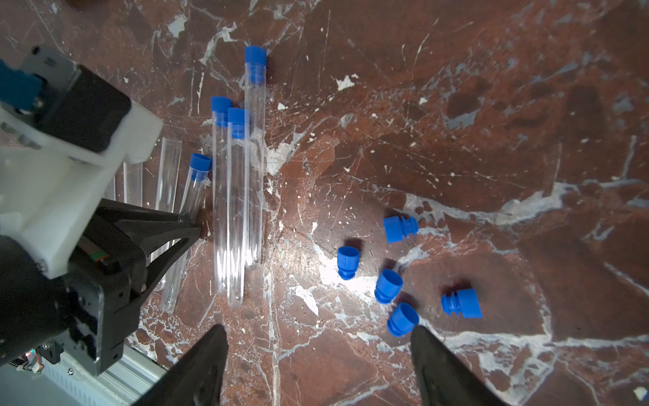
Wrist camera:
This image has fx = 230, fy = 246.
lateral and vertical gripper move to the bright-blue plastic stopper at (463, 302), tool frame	Right 8.9 centimeters, down 2.5 centimeters.
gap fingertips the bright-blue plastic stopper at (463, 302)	10.0 centimeters.
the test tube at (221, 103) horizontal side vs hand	Left.
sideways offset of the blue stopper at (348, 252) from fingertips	Right 2.1 centimeters.
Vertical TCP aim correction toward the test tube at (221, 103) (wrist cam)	Up.
